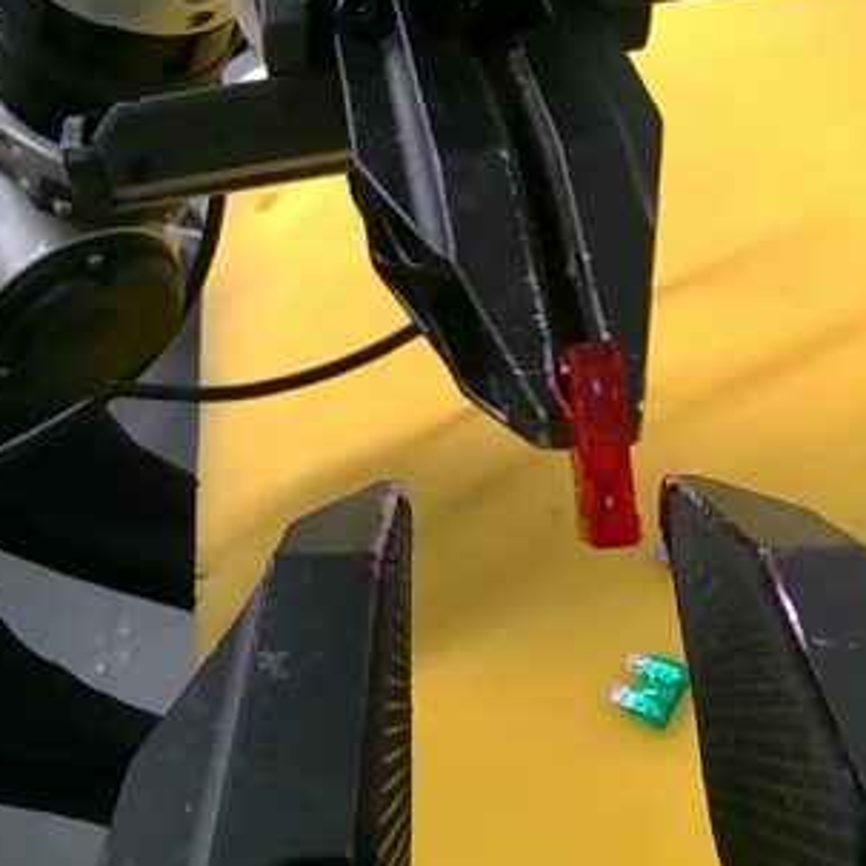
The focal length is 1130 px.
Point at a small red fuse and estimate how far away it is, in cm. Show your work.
Location: (593, 364)
Endpoints: (591, 344), (611, 546)
Size in the image = sqrt((611 - 591)**2 + (546 - 344)**2) = 203 px
Real size ~ 1.8 cm
Depth = focal length * real size / size in the image = 1130 * 1.8 / 203 = 10.0 cm
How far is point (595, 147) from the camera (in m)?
0.129
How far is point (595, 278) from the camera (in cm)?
11.4
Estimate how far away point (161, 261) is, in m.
0.308
